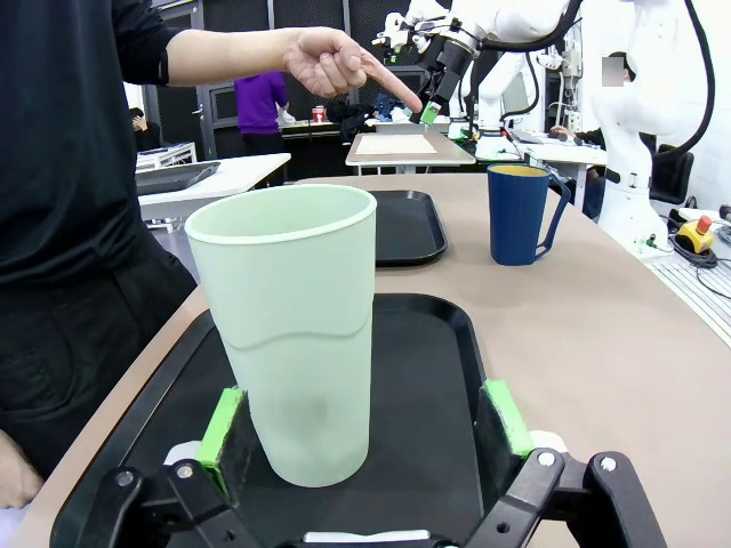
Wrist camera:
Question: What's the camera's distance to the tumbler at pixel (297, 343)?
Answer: 6.8 in

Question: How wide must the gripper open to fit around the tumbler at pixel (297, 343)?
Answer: 2.8 in

